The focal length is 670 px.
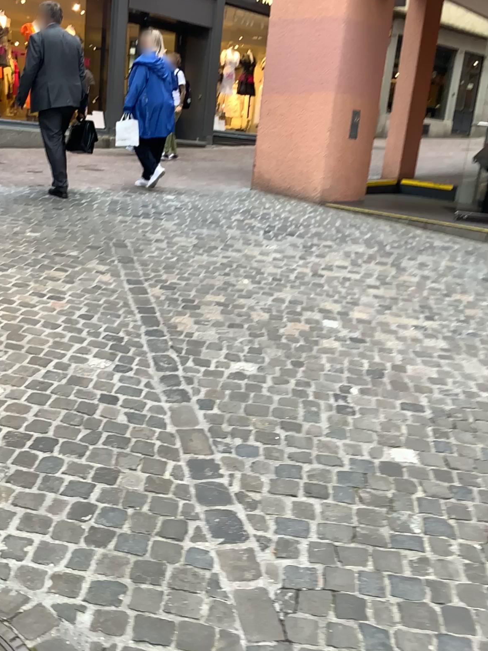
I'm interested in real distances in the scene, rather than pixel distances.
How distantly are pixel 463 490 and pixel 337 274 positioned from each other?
2582 mm

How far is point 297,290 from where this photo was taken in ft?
14.5

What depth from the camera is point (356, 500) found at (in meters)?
2.35

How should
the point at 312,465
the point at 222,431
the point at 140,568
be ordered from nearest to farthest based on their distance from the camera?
the point at 140,568
the point at 312,465
the point at 222,431

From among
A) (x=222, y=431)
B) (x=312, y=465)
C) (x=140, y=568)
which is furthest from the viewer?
(x=222, y=431)

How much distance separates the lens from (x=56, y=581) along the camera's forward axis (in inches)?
72.2

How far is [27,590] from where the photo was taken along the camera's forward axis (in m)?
1.79

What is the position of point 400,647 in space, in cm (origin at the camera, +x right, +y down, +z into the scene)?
(40, 83, 177)

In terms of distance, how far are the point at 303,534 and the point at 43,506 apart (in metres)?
0.82

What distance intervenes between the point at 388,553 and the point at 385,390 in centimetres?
114

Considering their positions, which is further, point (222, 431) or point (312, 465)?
point (222, 431)

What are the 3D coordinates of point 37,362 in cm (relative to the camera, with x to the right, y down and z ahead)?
(-92, 16, 299)

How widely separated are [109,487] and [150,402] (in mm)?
616

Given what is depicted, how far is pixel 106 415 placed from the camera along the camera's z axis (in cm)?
267

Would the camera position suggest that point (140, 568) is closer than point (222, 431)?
Yes

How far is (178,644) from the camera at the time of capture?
1705 mm

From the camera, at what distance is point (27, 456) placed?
232 cm

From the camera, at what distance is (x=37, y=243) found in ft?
15.7

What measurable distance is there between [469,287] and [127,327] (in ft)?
8.53

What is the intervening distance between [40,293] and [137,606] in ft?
7.82

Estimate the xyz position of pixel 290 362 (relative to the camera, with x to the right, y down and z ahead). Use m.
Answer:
(0.23, 0.18, 3.34)

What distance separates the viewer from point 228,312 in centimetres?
392
